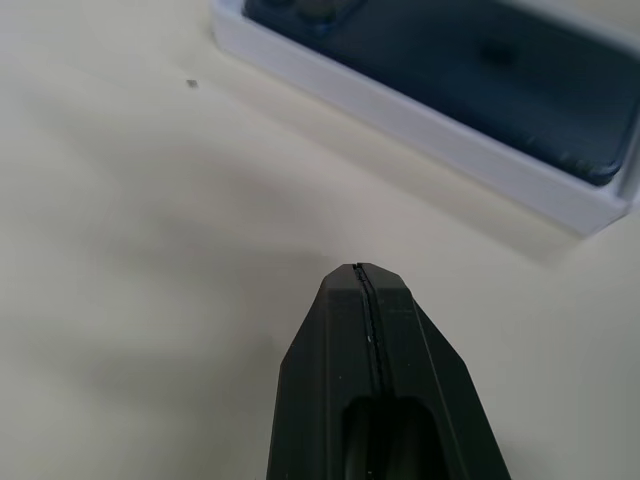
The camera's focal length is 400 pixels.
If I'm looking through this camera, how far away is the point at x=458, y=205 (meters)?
0.153

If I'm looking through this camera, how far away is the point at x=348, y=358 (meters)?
0.062

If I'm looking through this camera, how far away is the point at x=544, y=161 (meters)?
0.145

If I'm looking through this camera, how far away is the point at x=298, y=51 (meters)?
0.163

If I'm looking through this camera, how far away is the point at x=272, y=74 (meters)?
0.180

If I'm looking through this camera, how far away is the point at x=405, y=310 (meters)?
0.070

